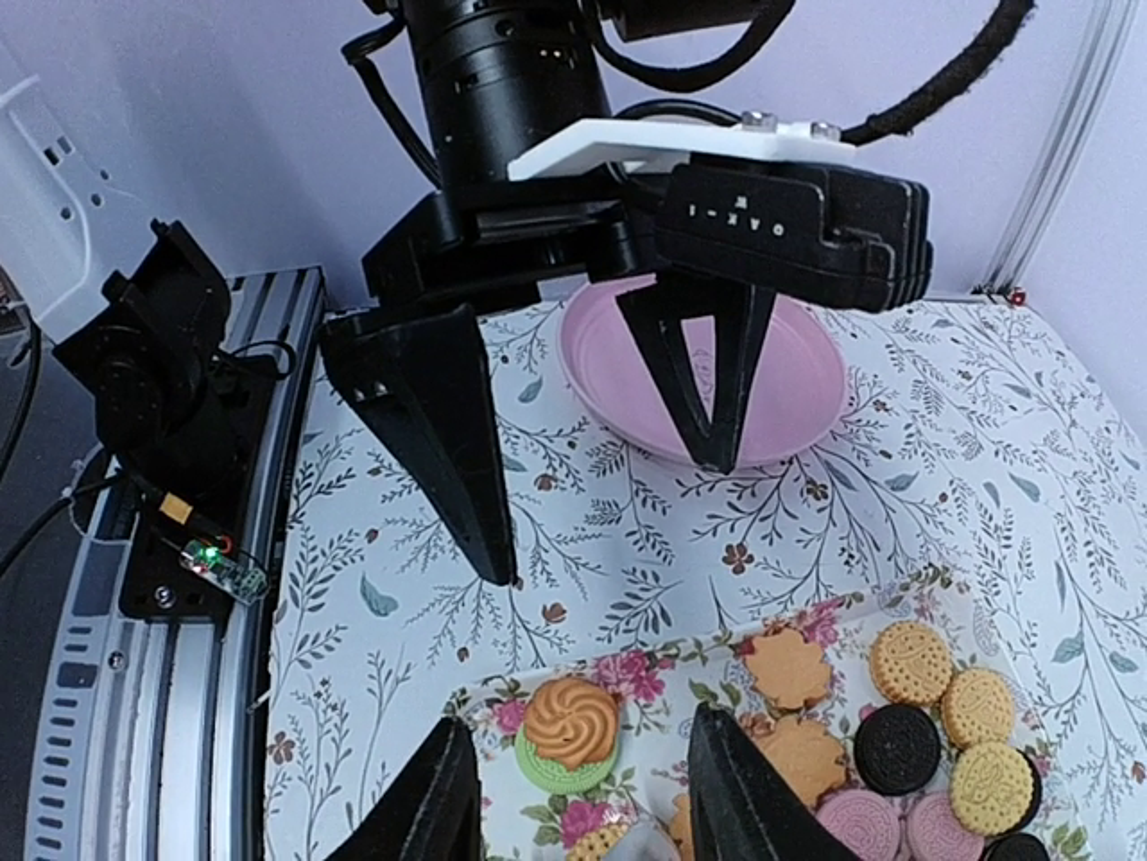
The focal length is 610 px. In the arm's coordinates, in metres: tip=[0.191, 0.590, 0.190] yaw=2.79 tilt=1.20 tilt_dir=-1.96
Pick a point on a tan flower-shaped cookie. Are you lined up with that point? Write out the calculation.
Tan flower-shaped cookie: at (791, 671)
Spot straight below the gripper: (554, 834)
Offset right in the image ≈ 0.111 m
Offset up in the image ≈ 0.067 m
Image right, in the arm's axes = (cos(yaw), sin(yaw)) = (cos(2.79), sin(2.79)) = (-0.939, 0.344)
Image up, in the arm's axes = (-sin(yaw), cos(yaw)) = (-0.344, -0.939)
Move = offset right · image right + offset up · image up = 0.111 · (-0.939, 0.344) + 0.067 · (-0.344, -0.939) = (-0.127, -0.025) m
New position = tip + move = (0.191, 0.590) + (-0.127, -0.025) = (0.064, 0.565) m
Distance to move = √((-0.127)² + (-0.025)²) = 0.129 m
Lined up (within 0.02 m)? 0.129 ≥ 0.02, so no
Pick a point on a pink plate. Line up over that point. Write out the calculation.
Pink plate: at (798, 399)
Spot straight below the gripper: (554, 834)
Offset right in the image ≈ 0.163 m
Offset up in the image ≈ 0.256 m
Image right, in the arm's axes = (cos(yaw), sin(yaw)) = (cos(2.79), sin(2.79)) = (-0.939, 0.344)
Image up, in the arm's axes = (-sin(yaw), cos(yaw)) = (-0.344, -0.939)
Move = offset right · image right + offset up · image up = 0.163 · (-0.939, 0.344) + 0.256 · (-0.344, -0.939) = (-0.241, -0.184) m
New position = tip + move = (0.191, 0.590) + (-0.241, -0.184) = (-0.050, 0.406) m
Distance to move = √((-0.241)² + (-0.184)²) = 0.303 m
Already lined up (within 0.02 m)? 0.303 ≥ 0.02, so no
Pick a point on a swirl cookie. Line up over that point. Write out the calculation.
Swirl cookie: at (909, 659)
Spot straight below the gripper: (554, 834)
Offset right in the image ≈ 0.180 m
Offset up in the image ≈ 0.067 m
Image right, in the arm's axes = (cos(yaw), sin(yaw)) = (cos(2.79), sin(2.79)) = (-0.939, 0.344)
Image up, in the arm's axes = (-sin(yaw), cos(yaw)) = (-0.344, -0.939)
Move = offset right · image right + offset up · image up = 0.180 · (-0.939, 0.344) + 0.067 · (-0.344, -0.939) = (-0.192, -0.001) m
New position = tip + move = (0.191, 0.590) + (-0.192, -0.001) = (-0.001, 0.589) m
Distance to move = √((-0.192)² + (-0.001)²) = 0.192 m
Already lined up (within 0.02 m)? 0.192 ≥ 0.02, so no
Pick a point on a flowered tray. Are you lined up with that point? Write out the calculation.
Flowered tray: at (664, 682)
Spot straight below the gripper: (554, 834)
Offset right in the image ≈ 0.052 m
Offset up in the image ≈ 0.071 m
Image right, in the arm's axes = (cos(yaw), sin(yaw)) = (cos(2.79), sin(2.79)) = (-0.939, 0.344)
Image up, in the arm's axes = (-sin(yaw), cos(yaw)) = (-0.344, -0.939)
Move = offset right · image right + offset up · image up = 0.052 · (-0.939, 0.344) + 0.071 · (-0.344, -0.939) = (-0.073, -0.049) m
New position = tip + move = (0.191, 0.590) + (-0.073, -0.049) = (0.118, 0.541) m
Distance to move = √((-0.073)² + (-0.049)²) = 0.088 m
Lined up (within 0.02 m)? 0.088 ≥ 0.02, so no
